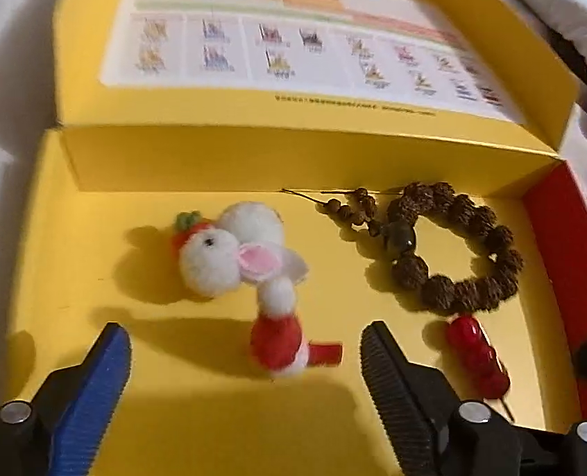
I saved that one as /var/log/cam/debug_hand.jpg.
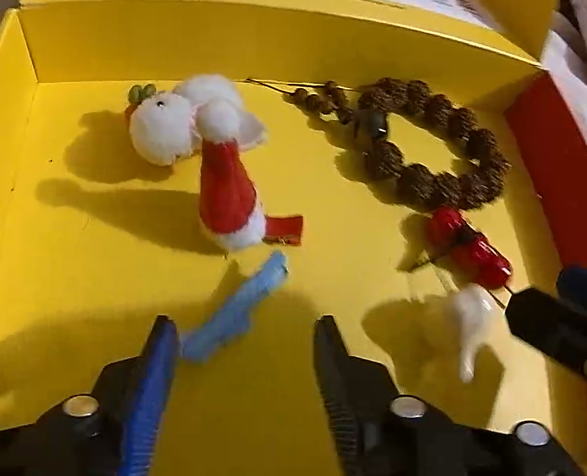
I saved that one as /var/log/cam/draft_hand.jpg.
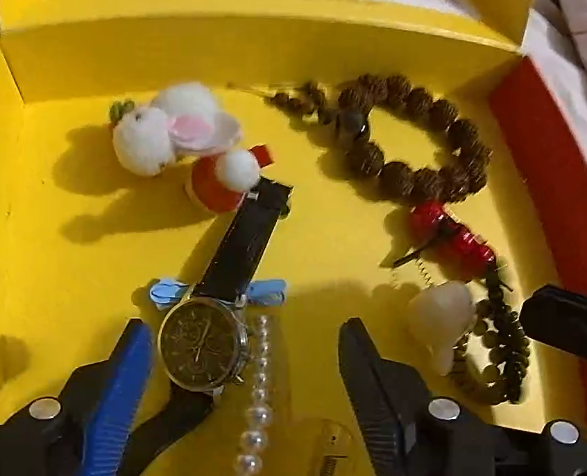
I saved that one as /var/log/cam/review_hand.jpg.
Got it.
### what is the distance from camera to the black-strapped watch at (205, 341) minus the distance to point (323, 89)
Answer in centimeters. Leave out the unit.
-7.9

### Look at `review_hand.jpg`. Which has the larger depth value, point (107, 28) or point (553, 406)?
point (553, 406)

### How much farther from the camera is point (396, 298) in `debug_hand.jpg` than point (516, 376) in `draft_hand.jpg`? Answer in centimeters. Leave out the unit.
3.6

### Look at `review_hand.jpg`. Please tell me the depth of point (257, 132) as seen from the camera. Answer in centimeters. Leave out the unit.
22.4

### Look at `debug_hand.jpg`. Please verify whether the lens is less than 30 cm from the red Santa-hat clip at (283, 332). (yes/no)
Yes

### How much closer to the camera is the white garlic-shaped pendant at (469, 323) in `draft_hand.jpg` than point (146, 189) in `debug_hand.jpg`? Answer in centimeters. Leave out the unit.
6.1

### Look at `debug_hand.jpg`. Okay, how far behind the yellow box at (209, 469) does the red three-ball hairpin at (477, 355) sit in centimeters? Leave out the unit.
4.2

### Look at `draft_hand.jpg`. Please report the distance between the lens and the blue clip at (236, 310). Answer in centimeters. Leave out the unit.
16.6

